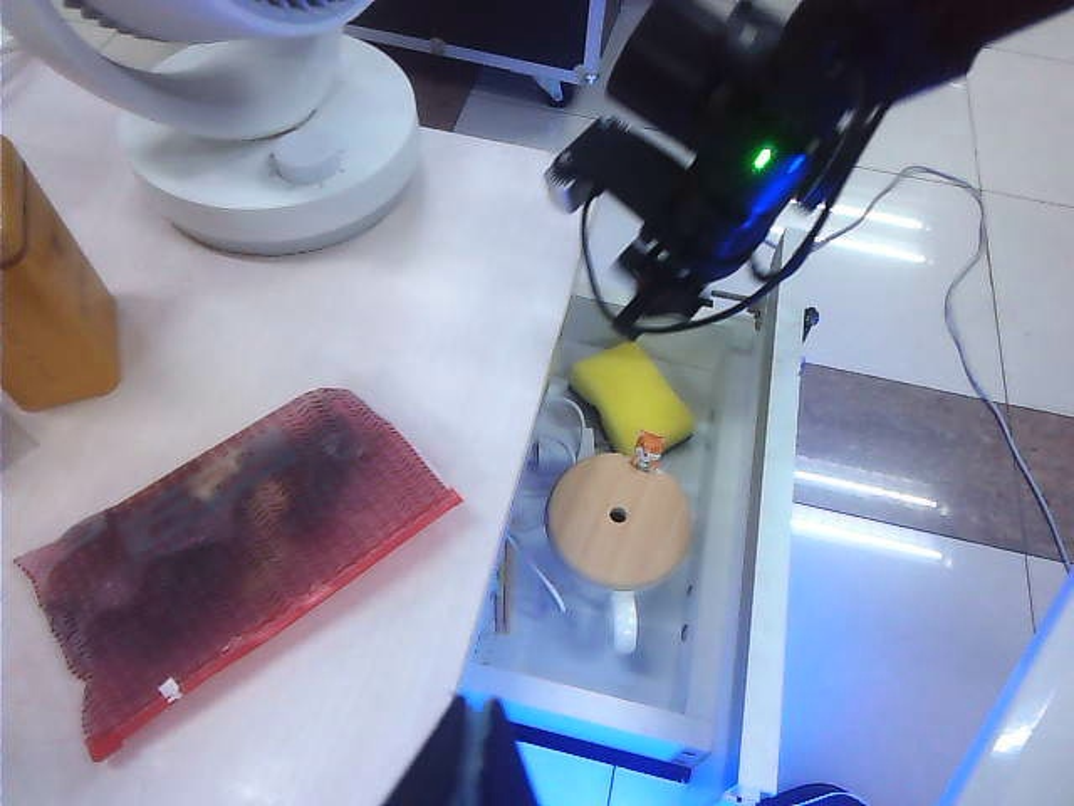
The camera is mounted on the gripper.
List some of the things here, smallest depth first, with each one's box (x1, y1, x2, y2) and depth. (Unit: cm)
red mesh zipper pouch: [17, 390, 460, 761], 38.1 cm
white open drawer: [461, 294, 802, 796], 49.6 cm
white electric fan: [3, 0, 418, 255], 52.2 cm
mug with wooden lid: [547, 453, 691, 655], 53.7 cm
yellow sponge: [569, 341, 693, 457], 65.1 cm

